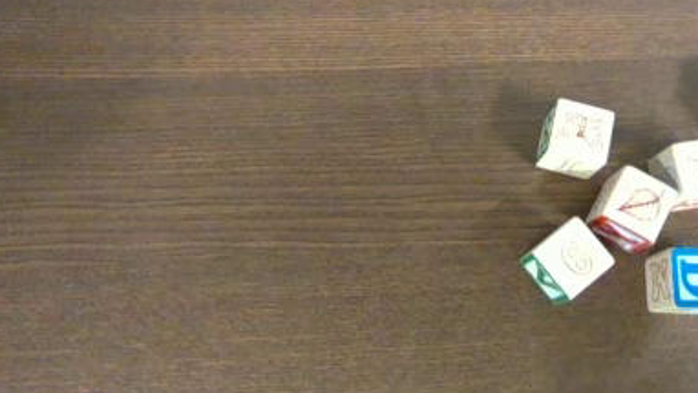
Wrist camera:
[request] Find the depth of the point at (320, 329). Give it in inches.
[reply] 12.1
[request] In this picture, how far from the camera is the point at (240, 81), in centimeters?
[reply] 35.0
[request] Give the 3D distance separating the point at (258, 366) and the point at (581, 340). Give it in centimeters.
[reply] 16.8
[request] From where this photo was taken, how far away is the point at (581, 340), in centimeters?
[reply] 29.7
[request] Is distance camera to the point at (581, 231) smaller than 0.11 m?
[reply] No.
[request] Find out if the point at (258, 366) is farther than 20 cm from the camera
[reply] Yes.
